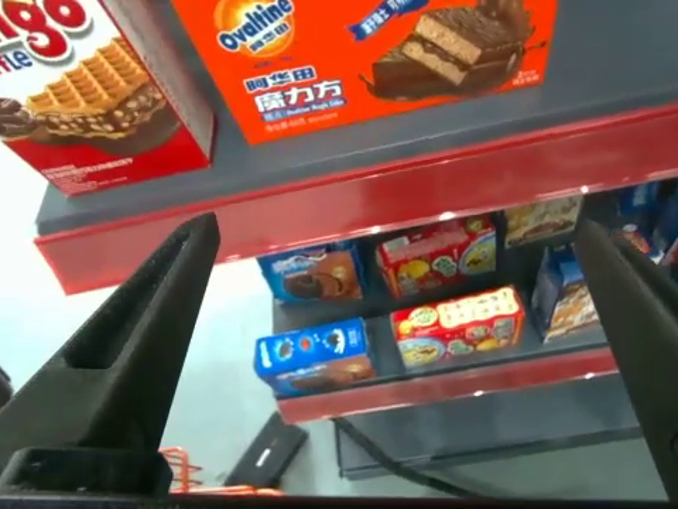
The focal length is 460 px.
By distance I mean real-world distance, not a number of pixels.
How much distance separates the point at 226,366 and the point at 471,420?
659mm

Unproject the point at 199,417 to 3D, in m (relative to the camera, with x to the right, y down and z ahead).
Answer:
(-0.348, 0.412, 1.183)

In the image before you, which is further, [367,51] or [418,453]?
[418,453]

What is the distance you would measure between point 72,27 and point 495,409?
2.904 ft

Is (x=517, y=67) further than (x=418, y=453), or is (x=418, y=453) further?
(x=418, y=453)

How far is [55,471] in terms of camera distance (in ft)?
0.212

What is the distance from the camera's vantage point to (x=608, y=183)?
0.252 metres

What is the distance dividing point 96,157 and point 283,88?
10.9 centimetres

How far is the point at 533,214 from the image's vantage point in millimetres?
560

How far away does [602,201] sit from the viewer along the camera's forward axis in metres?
0.570

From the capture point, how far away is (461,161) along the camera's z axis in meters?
0.242

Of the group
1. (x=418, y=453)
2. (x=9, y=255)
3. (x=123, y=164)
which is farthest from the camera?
(x=9, y=255)

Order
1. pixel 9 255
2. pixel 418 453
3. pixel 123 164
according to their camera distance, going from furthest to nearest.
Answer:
pixel 9 255
pixel 418 453
pixel 123 164

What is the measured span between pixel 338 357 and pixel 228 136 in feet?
1.003

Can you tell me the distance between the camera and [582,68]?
249 millimetres

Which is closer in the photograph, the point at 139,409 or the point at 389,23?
the point at 139,409

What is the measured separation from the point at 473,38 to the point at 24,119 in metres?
0.219

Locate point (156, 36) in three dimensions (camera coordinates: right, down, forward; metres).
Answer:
(-0.087, -0.104, 0.227)

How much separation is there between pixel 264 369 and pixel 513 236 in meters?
0.348

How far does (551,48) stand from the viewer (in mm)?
262

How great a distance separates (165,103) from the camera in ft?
0.769

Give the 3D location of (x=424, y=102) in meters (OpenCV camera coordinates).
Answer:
(0.047, -0.083, 0.252)

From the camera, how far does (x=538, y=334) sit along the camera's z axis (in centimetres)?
54.1
